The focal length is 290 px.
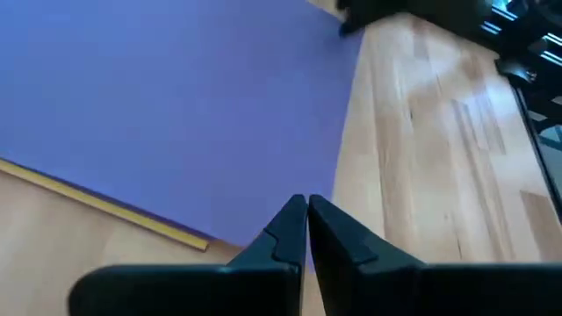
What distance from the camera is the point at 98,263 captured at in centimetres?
14.1

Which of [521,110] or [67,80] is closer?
[67,80]

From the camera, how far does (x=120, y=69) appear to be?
18.5 cm

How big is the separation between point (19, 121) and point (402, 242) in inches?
10.01

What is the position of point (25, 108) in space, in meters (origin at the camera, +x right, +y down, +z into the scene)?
(-0.140, -0.029, 0.153)

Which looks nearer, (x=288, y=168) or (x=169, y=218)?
(x=169, y=218)

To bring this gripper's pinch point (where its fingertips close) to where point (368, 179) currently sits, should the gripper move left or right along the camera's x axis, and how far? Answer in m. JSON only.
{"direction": "right", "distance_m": 0.058}

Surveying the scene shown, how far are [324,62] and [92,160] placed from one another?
19.9cm

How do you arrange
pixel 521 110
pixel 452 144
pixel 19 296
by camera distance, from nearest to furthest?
1. pixel 19 296
2. pixel 452 144
3. pixel 521 110

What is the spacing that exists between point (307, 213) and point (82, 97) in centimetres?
15.8

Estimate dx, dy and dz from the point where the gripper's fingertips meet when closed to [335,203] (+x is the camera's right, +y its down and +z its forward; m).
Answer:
(0.028, 0.012, 0.098)

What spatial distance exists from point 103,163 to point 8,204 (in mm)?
44

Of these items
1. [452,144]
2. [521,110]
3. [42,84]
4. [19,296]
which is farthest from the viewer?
[521,110]

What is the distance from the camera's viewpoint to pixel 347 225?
7.8 centimetres

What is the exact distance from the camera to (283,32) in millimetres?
255

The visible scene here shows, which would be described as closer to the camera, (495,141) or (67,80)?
(67,80)

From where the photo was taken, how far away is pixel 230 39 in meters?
0.229

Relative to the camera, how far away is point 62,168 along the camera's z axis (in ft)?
0.485

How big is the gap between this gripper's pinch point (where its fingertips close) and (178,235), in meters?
0.089

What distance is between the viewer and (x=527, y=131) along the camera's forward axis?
353 millimetres

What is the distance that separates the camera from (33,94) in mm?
158

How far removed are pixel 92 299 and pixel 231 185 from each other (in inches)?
5.73

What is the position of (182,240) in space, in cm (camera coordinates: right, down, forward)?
(-5.7, 4.5, 15.9)

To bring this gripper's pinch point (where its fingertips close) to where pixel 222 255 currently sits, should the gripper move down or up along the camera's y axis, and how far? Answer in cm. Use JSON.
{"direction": "down", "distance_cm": 3.6}

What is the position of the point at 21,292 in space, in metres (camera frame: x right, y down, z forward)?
(-0.118, 0.059, 0.127)

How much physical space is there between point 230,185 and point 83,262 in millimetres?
85

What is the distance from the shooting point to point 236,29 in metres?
0.235
